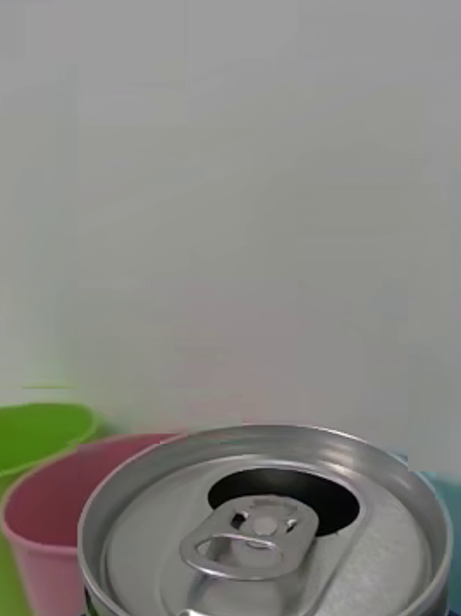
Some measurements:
what is distance of the point at (174, 231) to the camera
Answer: Roughly 0.481 metres.
what is distance of the point at (164, 234) to the camera
Answer: Roughly 0.487 metres.
what is distance of the point at (152, 417) to the camera
Answer: Roughly 0.538 metres.
